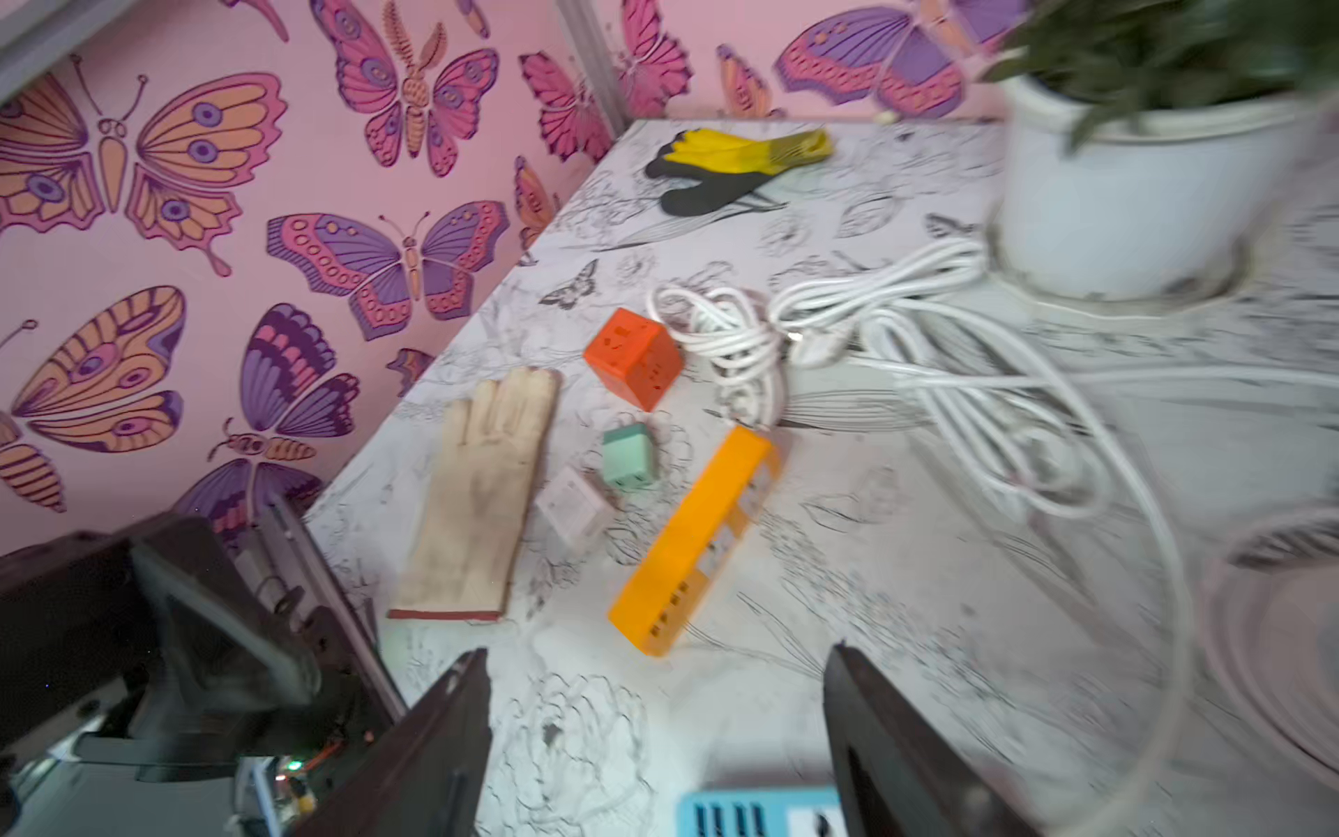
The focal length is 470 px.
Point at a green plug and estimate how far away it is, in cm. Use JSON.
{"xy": [629, 455], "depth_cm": 40.3}
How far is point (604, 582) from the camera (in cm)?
38.2
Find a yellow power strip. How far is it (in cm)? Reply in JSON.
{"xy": [695, 539], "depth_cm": 31.7}
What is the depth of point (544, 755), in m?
0.334
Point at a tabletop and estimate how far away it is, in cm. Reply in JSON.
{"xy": [905, 652], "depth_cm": 28.3}
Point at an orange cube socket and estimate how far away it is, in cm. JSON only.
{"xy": [634, 356], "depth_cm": 41.0}
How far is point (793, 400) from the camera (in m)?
0.397
